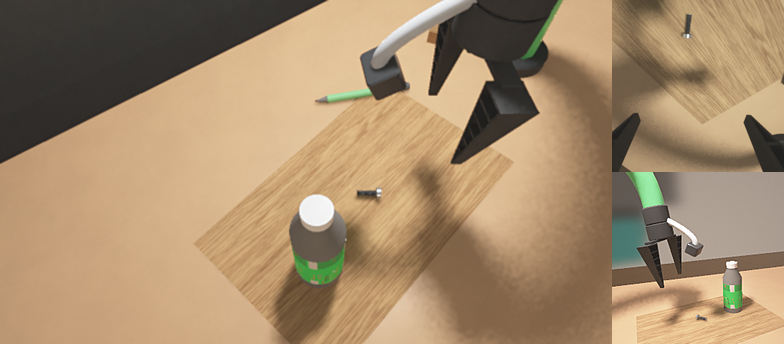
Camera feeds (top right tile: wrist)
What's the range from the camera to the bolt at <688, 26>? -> Roughly 15.8 centimeters.
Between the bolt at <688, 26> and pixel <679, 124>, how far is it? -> Looks like 20.2 centimeters.
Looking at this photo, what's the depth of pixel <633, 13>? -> About 15.9 centimeters from the camera.
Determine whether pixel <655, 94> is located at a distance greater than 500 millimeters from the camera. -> No
